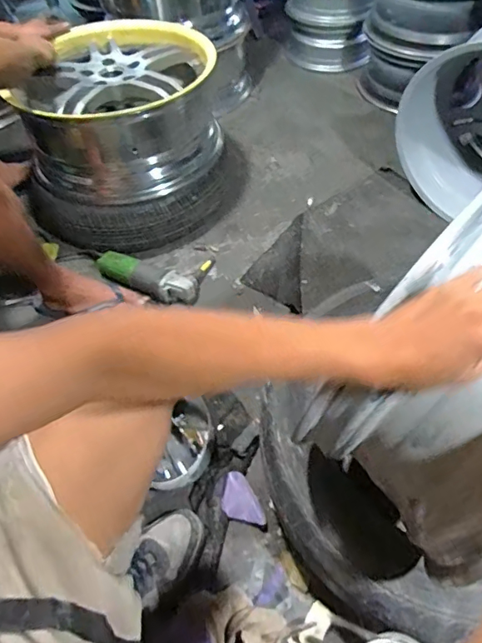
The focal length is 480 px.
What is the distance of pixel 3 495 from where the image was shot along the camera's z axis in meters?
0.49

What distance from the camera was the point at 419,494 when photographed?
49.3cm

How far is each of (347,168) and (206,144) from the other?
42.1cm

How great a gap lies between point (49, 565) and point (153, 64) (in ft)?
3.52

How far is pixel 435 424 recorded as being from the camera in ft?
1.51

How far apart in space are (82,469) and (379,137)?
48.28 inches

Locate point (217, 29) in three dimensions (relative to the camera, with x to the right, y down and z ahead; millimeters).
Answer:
(-75, -925, 1402)

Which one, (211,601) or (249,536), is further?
(249,536)

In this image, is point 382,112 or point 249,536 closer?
point 249,536

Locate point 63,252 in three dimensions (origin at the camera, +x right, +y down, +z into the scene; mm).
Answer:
(-454, -181, 1230)

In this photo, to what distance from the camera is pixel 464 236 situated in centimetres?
43.6

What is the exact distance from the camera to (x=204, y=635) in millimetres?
711

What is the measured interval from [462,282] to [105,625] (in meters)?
0.48

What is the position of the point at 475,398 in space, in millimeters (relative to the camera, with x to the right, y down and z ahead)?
(214, 68, 437)

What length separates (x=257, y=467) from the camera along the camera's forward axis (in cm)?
86.7

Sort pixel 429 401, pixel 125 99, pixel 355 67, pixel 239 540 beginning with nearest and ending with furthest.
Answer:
pixel 429 401 → pixel 239 540 → pixel 125 99 → pixel 355 67

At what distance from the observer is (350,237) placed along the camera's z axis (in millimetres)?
1161

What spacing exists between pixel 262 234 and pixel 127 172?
0.36 metres

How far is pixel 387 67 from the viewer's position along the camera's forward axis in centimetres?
155.7

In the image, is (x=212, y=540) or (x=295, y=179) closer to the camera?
(x=212, y=540)

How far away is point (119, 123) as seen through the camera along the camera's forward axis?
37.68 inches

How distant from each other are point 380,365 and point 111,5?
5.162ft

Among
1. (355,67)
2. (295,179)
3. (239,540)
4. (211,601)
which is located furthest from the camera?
(355,67)
